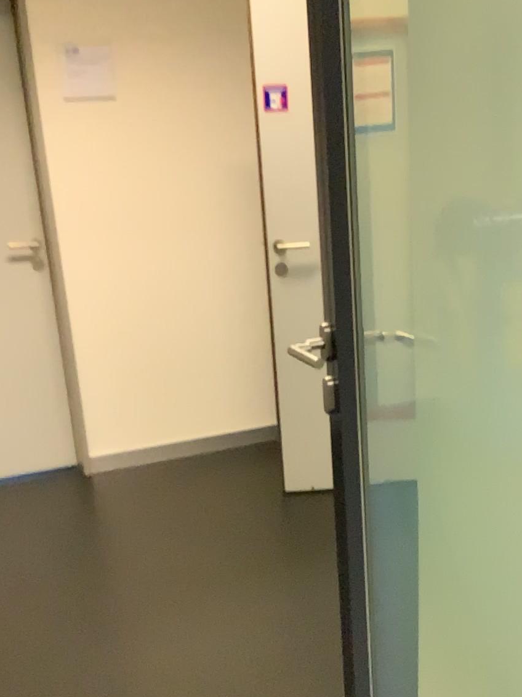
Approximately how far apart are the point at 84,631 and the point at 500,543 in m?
1.79

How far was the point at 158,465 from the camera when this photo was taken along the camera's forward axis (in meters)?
4.46

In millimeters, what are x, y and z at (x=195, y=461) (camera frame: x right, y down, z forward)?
(-297, 510, 4485)

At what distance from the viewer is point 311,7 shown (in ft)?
5.73

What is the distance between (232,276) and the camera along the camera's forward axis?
4543 mm

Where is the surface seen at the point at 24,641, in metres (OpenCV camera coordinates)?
(-0.71, 0.88, 2.96)

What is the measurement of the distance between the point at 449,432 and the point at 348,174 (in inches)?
18.6

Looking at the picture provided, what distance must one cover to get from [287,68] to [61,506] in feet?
6.34

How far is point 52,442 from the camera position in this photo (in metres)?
4.53

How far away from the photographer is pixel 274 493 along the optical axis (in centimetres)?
402

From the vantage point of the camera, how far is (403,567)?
5.78 feet

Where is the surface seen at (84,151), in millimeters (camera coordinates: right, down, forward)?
(-725, -809, 4218)

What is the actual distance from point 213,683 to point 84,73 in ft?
8.48

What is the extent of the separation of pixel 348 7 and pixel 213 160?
280cm

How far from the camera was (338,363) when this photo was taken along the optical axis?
1793 millimetres

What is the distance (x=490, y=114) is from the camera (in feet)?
4.67

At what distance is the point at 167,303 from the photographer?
4465mm
